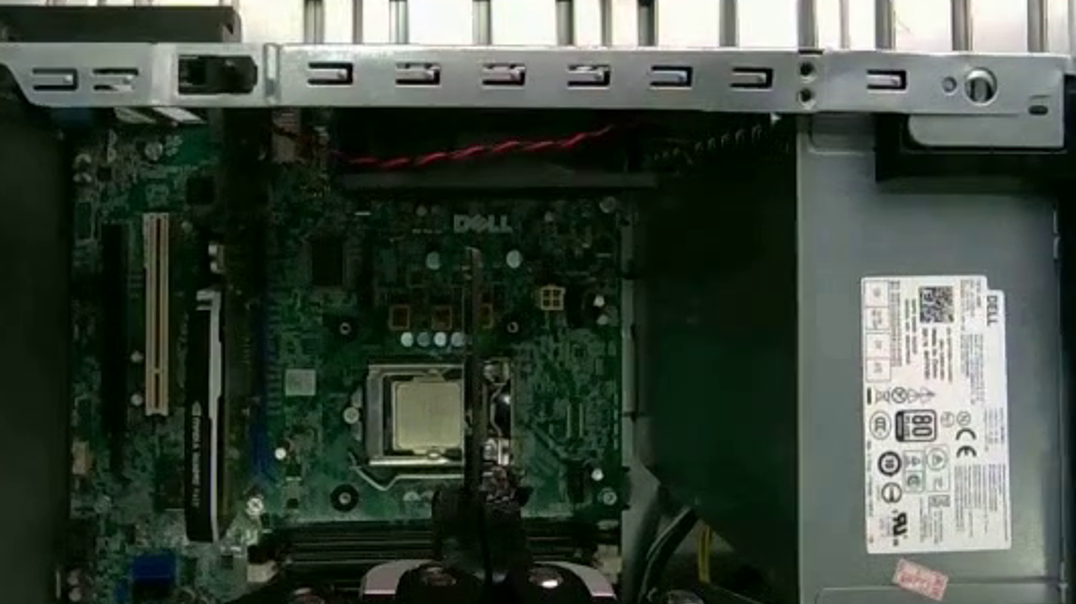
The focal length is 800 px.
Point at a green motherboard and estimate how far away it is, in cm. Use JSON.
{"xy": [349, 434], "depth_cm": 35.5}
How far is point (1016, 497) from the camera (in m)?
0.225
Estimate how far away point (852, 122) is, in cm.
22.5
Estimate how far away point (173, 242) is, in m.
0.349
